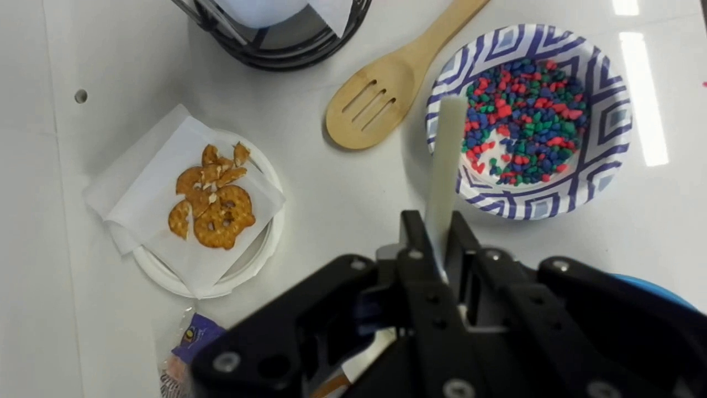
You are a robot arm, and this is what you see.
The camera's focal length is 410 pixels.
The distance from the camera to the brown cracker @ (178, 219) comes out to 371 millimeters.
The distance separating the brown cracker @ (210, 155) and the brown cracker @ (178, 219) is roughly 65 millimeters.
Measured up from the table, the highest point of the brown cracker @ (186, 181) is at 17 millimeters.
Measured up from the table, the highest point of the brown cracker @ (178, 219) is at 15 millimeters.
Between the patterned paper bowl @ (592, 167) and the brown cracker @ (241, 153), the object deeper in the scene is the brown cracker.
